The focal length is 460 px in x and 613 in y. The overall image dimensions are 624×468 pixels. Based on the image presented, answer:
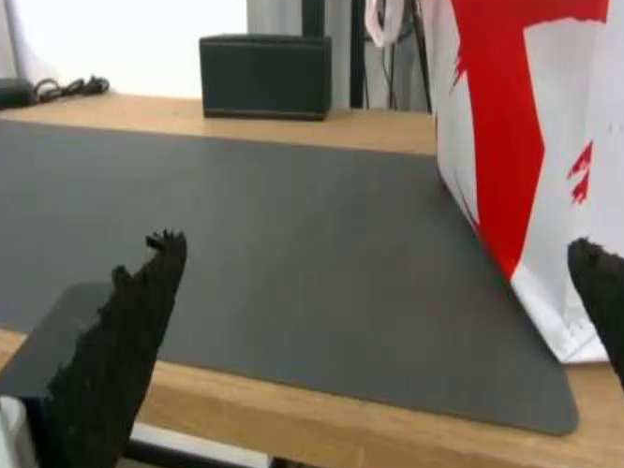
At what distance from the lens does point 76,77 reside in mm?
1017

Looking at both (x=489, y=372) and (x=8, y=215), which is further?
(x=8, y=215)

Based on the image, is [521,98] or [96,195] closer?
[521,98]

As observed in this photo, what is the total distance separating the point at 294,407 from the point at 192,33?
0.800 m

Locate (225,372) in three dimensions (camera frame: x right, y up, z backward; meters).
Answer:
(-0.046, -0.057, -0.249)

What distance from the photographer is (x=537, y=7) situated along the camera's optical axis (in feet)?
0.718

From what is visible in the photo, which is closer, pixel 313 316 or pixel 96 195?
pixel 313 316

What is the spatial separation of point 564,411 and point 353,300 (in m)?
0.133

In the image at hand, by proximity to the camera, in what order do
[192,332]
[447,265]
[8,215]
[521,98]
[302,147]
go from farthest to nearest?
[302,147] > [8,215] > [447,265] > [192,332] > [521,98]

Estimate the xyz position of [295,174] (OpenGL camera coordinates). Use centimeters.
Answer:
(-1.7, 4.9, -51.7)

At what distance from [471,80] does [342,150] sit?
0.332 metres

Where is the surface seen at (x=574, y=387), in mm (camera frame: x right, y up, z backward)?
(135, -60, -226)

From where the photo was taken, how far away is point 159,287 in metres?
0.112

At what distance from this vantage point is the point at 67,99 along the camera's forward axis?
915mm

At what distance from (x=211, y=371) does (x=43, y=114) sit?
694 millimetres

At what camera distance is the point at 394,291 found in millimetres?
309

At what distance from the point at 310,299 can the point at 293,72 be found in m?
0.476

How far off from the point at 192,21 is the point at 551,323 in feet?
2.725

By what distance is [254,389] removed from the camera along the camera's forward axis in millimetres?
239

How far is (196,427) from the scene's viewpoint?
0.249 meters

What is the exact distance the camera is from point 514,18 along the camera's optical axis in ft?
0.755

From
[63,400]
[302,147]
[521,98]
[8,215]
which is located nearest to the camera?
[63,400]

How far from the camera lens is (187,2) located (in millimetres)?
897
